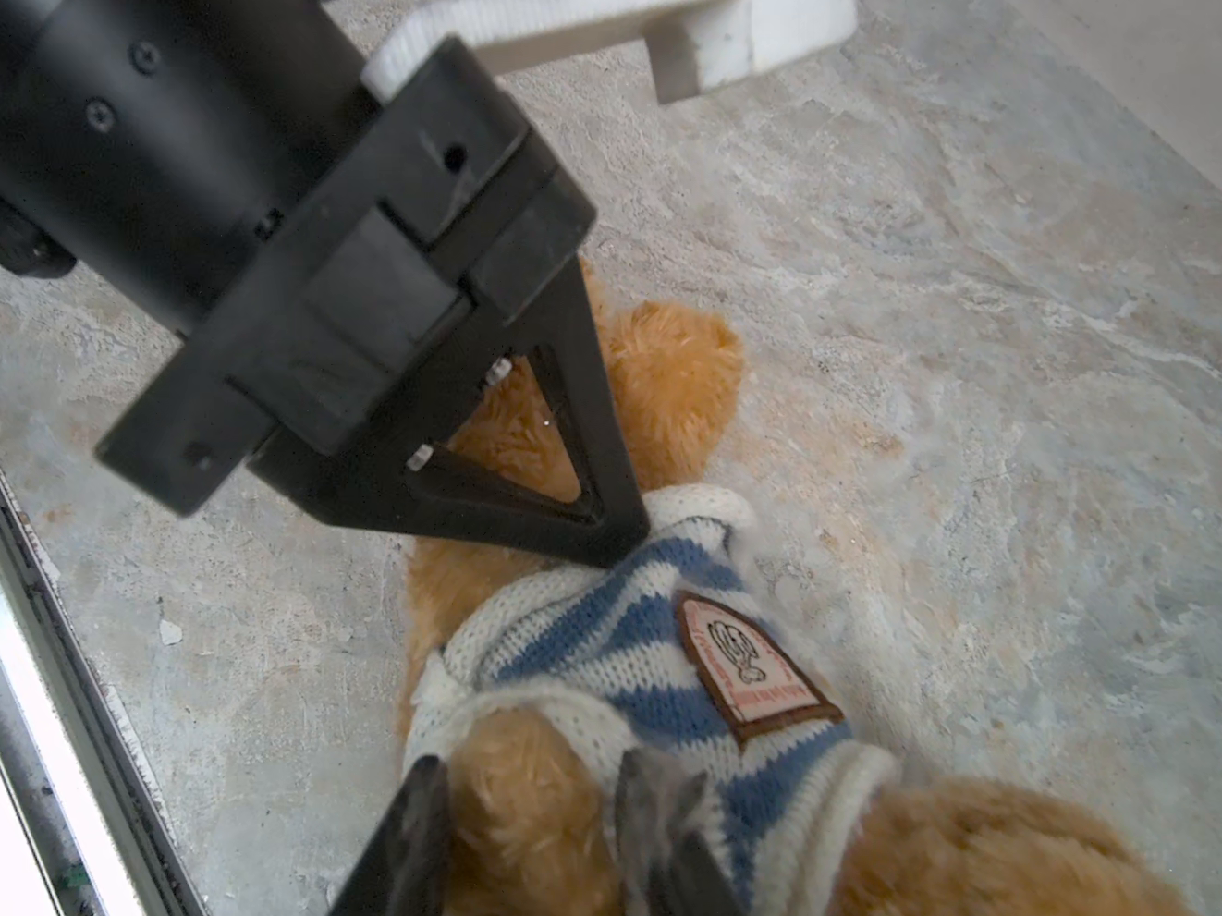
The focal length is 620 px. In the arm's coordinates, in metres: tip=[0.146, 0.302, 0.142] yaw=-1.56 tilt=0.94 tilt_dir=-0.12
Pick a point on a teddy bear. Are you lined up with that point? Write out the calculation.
Teddy bear: at (532, 867)
Spot straight below the gripper: (514, 791)
Error right in the image ≈ 0.002 m
Error up in the image ≈ -0.008 m
Image right, in the arm's axes = (cos(yaw), sin(yaw)) = (cos(-1.56), sin(-1.56)) = (0.011, -1.000)
Image up, in the arm's axes = (-sin(yaw), cos(yaw)) = (1.000, 0.011)
Move = error right · image right + error up · image up = 0.002 · (0.011, -1.000) + (-0.008) · (1.000, 0.011) = (-0.008, -0.002) m
Target = tip + move = (0.146, 0.302) + (-0.008, -0.002) = (0.138, 0.300) m
Distance to move = √((-0.008)² + (-0.002)²) = 0.008 m
Lined up (within 0.02 m)? 0.008 < 0.02, so yes
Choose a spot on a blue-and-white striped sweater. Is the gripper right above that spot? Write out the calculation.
Blue-and-white striped sweater: at (576, 648)
Spot straight below the gripper: (514, 791)
Error right in the image ≈ 0.017 m
Error up in the image ≈ 0.024 m
Image right, in the arm's axes = (cos(yaw), sin(yaw)) = (cos(-1.56), sin(-1.56)) = (0.011, -1.000)
Image up, in the arm's axes = (-sin(yaw), cos(yaw)) = (1.000, 0.011)
Move = error right · image right + error up · image up = 0.017 · (0.011, -1.000) + 0.024 · (1.000, 0.011) = (0.024, -0.017) m
Target = tip + move = (0.146, 0.302) + (0.024, -0.017) = (0.170, 0.285) m
Distance to move = √(0.024² + (-0.017)²) = 0.029 m
Lined up (within 0.02 m)? 0.029 ≥ 0.02, so no
